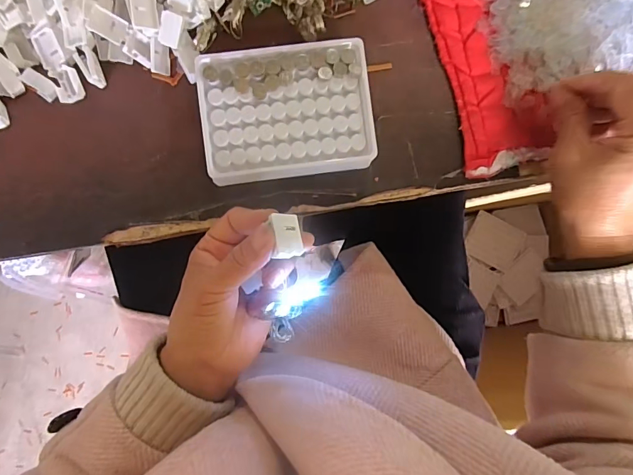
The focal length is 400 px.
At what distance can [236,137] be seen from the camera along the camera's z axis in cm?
30.5

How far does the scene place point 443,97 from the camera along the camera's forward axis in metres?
0.351

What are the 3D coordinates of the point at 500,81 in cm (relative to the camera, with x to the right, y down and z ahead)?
(15.4, -13.1, 35.1)

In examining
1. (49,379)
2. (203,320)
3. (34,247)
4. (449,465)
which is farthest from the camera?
(49,379)

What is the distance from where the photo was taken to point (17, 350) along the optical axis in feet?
3.188

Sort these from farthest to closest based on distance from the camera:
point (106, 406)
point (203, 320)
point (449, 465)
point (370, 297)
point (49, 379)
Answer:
point (49, 379) → point (370, 297) → point (106, 406) → point (203, 320) → point (449, 465)

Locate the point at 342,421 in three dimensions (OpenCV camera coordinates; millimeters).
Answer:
(14, 100, 220)

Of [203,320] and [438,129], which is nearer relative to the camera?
[203,320]

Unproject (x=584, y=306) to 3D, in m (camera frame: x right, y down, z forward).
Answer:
(0.200, 0.052, 0.316)

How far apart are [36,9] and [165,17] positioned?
0.328 ft

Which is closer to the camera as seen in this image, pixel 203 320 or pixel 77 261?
pixel 203 320

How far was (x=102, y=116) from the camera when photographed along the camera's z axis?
0.324 meters

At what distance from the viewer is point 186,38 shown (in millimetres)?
321

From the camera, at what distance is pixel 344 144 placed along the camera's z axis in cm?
31.2

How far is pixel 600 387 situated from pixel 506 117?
22.3cm

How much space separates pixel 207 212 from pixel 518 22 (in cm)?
30.4

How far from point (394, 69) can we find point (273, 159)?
13.6 centimetres

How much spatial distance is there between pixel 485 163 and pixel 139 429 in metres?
0.335

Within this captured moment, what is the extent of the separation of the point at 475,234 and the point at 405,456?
88.5 centimetres

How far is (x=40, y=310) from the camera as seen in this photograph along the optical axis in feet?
3.221

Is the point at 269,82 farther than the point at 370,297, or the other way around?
the point at 370,297

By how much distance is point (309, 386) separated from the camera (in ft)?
0.796

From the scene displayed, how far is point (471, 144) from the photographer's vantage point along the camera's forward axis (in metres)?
0.348
